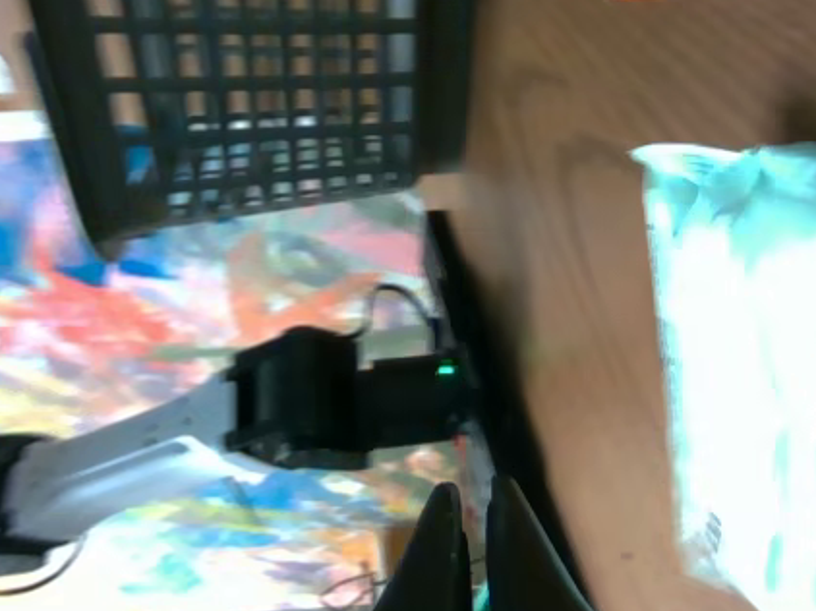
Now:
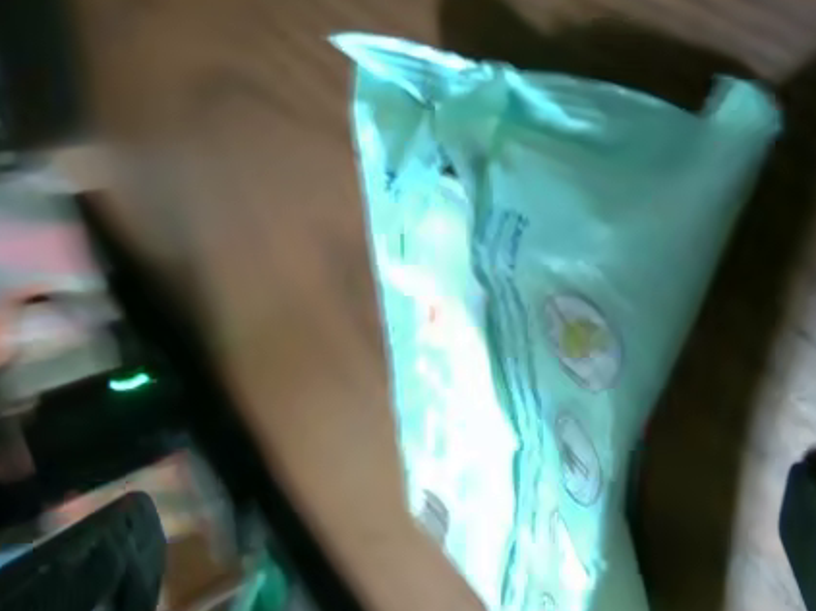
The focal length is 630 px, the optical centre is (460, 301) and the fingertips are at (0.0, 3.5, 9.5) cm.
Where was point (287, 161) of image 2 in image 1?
[630, 217]
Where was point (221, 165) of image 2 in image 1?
[568, 210]
